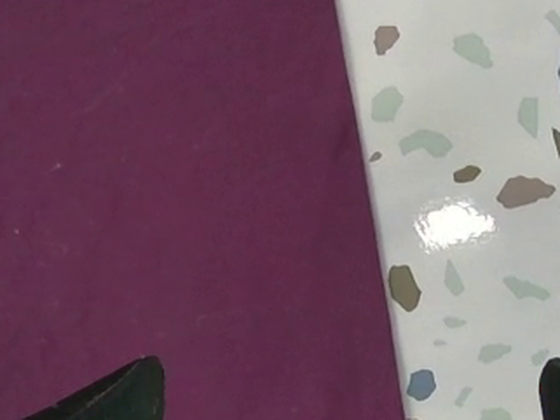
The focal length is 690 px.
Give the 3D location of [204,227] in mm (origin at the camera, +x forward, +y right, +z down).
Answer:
(295, -31, 8)

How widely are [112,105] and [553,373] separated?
0.214m

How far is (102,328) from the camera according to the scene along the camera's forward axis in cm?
32.4

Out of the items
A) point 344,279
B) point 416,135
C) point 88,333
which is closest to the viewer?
point 416,135

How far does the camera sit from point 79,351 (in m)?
0.332

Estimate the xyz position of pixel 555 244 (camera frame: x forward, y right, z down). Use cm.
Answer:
(25.5, 10.6, 1.3)

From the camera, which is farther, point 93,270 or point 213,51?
point 93,270

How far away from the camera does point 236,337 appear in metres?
0.305

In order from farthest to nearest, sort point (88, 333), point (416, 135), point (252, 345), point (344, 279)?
point (88, 333)
point (252, 345)
point (344, 279)
point (416, 135)

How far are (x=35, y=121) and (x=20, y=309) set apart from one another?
0.300 ft

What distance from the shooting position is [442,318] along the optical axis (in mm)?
276

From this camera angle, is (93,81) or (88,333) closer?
(93,81)

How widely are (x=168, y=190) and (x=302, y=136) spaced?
0.063 m

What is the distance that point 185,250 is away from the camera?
30.1 centimetres

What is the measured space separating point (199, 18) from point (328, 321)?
13.0 centimetres

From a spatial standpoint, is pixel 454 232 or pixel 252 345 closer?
pixel 454 232

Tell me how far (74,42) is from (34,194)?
69mm

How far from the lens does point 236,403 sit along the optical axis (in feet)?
1.033

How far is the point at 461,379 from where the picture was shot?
0.921 feet

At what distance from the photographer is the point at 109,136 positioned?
29.6 centimetres

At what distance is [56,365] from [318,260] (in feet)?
0.476

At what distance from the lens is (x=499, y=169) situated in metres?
0.254

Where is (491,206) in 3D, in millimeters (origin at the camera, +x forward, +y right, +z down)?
(258, 81, -1)
